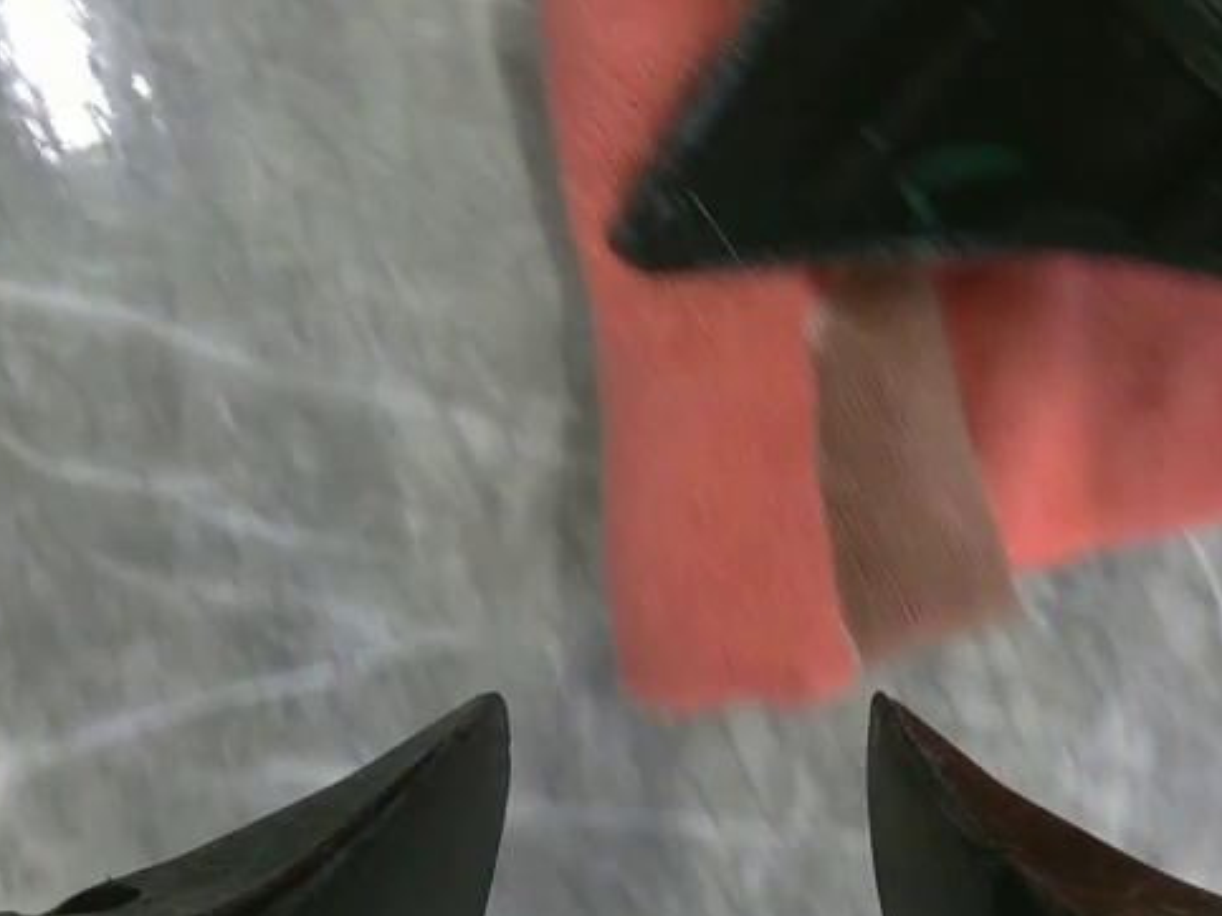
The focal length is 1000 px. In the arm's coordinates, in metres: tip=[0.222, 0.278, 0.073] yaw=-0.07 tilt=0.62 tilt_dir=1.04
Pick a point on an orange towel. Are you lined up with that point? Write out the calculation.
Orange towel: pixel (1139, 403)
Where the gripper would land if it went straight down: (622, 622)
Offset right in the image: about 0.127 m
Offset up in the image: about 0.034 m
Image right, in the arm's axes = (cos(yaw), sin(yaw)) = (cos(-0.07), sin(-0.07)) = (0.998, -0.070)
Image up, in the arm's axes = (-sin(yaw), cos(yaw)) = (0.070, 0.998)
Move = offset right * image right + offset up * image up = 0.127 * (0.998, -0.070) + 0.034 * (0.070, 0.998) = (0.129, 0.025) m
Goal = tip + move = (0.222, 0.278) + (0.129, 0.025) = (0.351, 0.303) m
Length of the move = sqrt(0.129^2 + 0.025^2) = 0.131 m
Lined up (within 0.02 m)? 0.131 >= 0.02, so no
